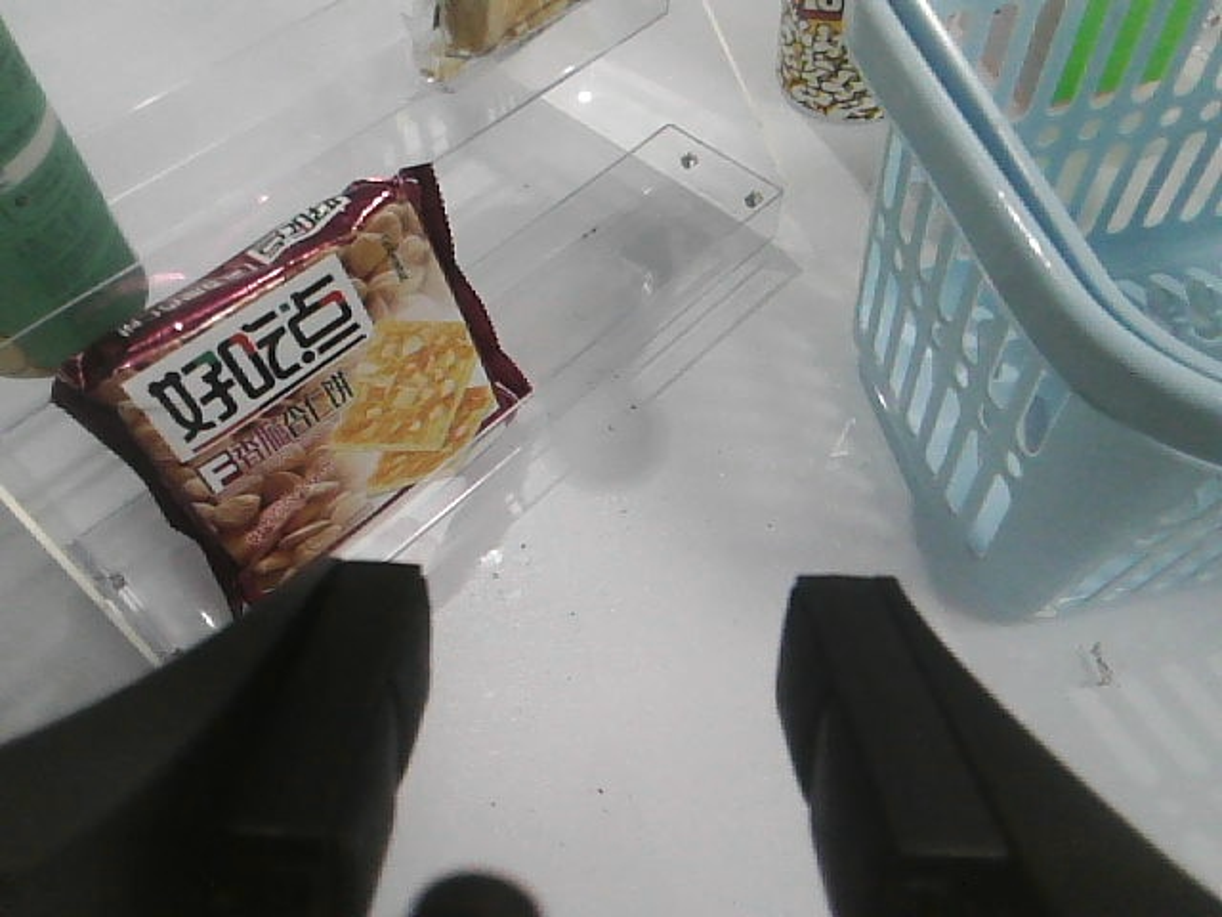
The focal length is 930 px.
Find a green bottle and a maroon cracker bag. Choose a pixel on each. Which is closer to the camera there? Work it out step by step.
Green bottle: at (65, 249), depth: about 29.2 cm
Maroon cracker bag: at (302, 383), depth: about 32.7 cm
Depths: 29.2 < 32.7
Answer: green bottle
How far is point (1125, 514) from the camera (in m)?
0.28
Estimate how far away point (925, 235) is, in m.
0.33
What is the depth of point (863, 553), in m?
0.39
